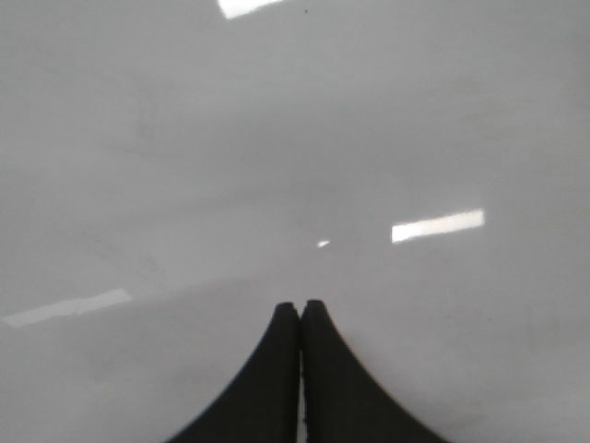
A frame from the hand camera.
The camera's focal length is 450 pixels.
Operator: Calculate the distance from the surface at <76, 401> to the whiteboard at <277, 166>. Report lengths in m. No need to be exact. Digits only.
Robot: 0.13
Operator: So how far away from us is the whiteboard at <277, 166> in this picture in m? No need to be exact. Digits only.
Robot: 0.17
Operator: Which one is more distant from the lens: the surface at <12, 405> or the surface at <269, 424>?
Robot: surface at <12, 405>
Operator: Say the depth of the surface at <310, 164>. Report lengths in m. No need to be exact. Digits only.
Robot: 0.17
Operator: What's the depth of the surface at <76, 401> in this frame in m? No need to be exact. Digits only.
Robot: 0.19
Operator: What distance separates the surface at <112, 167> from the camera in m? No need to be exact. Digits only.
Robot: 0.18
Operator: From the camera, how far is the surface at <547, 411> in m? No need to be exact. Digits only.
Robot: 0.16
Operator: how far away is the surface at <230, 24> from the camera in this shot
Report lengths in m. No need to be exact. Digits only.
Robot: 0.17
